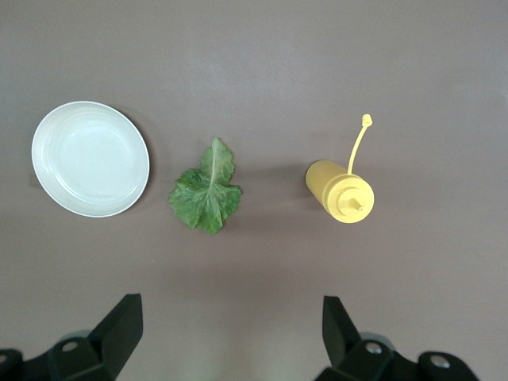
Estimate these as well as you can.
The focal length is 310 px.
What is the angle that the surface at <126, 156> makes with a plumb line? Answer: 87 deg
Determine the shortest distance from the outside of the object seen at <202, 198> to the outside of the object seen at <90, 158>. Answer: 4.4 cm
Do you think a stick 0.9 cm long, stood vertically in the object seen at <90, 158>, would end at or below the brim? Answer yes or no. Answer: yes
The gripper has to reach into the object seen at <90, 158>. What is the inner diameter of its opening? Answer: 18.5 cm
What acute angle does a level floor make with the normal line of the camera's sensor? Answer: 77 deg
